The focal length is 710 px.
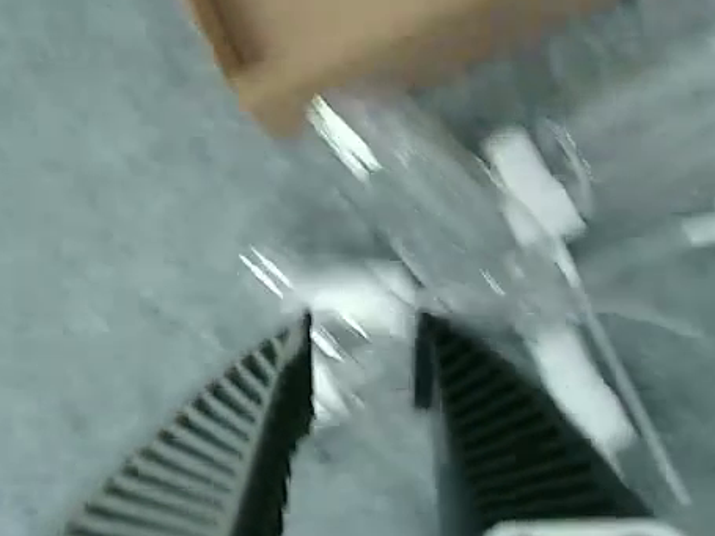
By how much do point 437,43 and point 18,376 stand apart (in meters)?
0.20

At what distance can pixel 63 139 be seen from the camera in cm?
28.9

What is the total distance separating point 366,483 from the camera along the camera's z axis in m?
0.25

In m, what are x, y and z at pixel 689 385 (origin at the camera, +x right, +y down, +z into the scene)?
(0.113, 0.040, 0.239)

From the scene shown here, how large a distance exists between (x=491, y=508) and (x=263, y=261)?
0.626 ft

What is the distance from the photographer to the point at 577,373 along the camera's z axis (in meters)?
0.24

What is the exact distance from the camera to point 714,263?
245mm

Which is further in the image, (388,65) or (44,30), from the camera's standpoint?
(44,30)

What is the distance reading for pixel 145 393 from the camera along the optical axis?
10.39 inches

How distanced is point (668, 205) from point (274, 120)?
14.4cm

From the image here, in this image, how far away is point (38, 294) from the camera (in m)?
0.28

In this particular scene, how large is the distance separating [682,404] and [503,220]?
0.09 metres

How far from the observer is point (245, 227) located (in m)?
0.27

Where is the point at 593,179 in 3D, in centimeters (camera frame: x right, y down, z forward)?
(8.7, -3.2, 25.7)

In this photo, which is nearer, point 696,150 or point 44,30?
point 696,150

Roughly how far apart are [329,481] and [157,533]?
172 millimetres

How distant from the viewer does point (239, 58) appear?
28.3 centimetres

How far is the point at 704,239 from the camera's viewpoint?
247mm

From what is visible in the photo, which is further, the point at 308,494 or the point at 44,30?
the point at 44,30

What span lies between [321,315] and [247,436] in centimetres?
16.0

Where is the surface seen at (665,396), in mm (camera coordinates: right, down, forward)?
(105, 44, 240)
